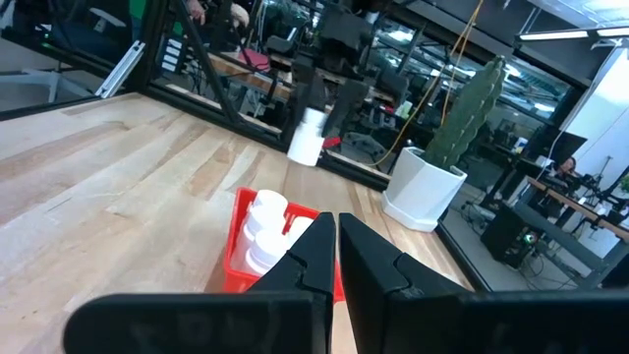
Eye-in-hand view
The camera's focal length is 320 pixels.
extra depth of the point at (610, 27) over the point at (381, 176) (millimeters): 2406
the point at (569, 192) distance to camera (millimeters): 3089
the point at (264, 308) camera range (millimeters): 35
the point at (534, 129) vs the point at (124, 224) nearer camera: point at (124, 224)
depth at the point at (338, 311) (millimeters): 358
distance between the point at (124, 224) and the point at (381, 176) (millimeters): 616
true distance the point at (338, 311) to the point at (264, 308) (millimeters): 353
